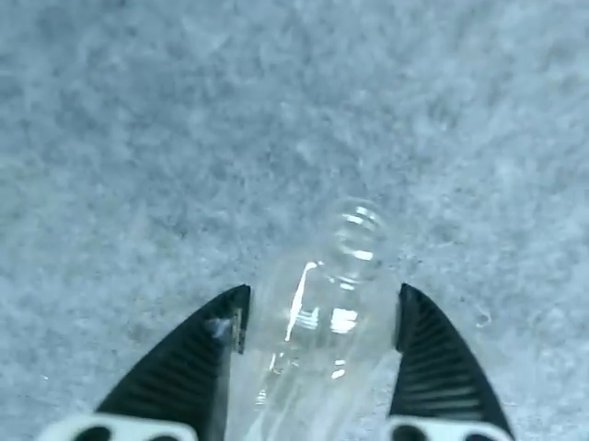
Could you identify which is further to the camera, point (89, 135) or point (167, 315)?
point (167, 315)

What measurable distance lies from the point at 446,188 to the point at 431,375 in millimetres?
49

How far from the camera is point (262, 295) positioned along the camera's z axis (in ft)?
0.45

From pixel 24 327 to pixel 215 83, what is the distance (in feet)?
0.43

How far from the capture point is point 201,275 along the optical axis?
0.14 meters

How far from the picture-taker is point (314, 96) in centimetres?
10.3

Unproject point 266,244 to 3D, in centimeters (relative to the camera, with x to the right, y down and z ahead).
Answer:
(-1.2, 0.7, 12.9)

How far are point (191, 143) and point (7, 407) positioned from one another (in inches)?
7.02

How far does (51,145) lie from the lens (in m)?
0.12

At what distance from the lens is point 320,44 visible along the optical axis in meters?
0.10

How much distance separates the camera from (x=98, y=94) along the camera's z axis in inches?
4.27

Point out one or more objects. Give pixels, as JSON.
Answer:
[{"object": "clear bottle", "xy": [322, 349]}]

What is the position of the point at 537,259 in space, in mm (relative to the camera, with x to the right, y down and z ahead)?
(67, 11, 121)

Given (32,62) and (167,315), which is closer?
(32,62)

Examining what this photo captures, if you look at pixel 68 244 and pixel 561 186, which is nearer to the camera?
pixel 561 186

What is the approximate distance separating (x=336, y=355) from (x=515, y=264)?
2.57 inches

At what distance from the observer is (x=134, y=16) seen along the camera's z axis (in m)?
0.10

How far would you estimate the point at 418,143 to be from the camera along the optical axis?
0.349ft
